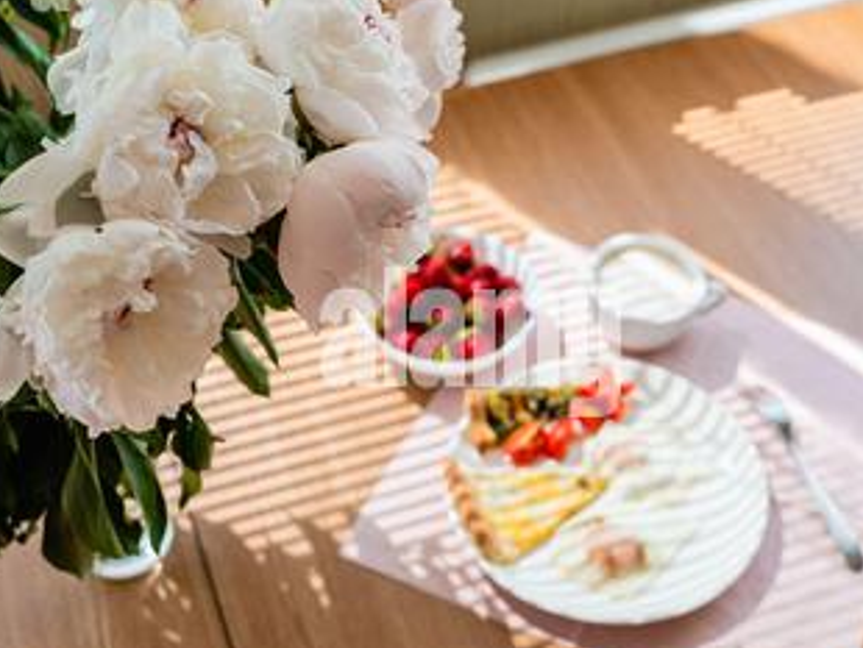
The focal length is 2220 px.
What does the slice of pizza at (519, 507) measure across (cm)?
about 7 cm
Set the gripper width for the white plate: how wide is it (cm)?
about 23 cm
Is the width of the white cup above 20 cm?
no
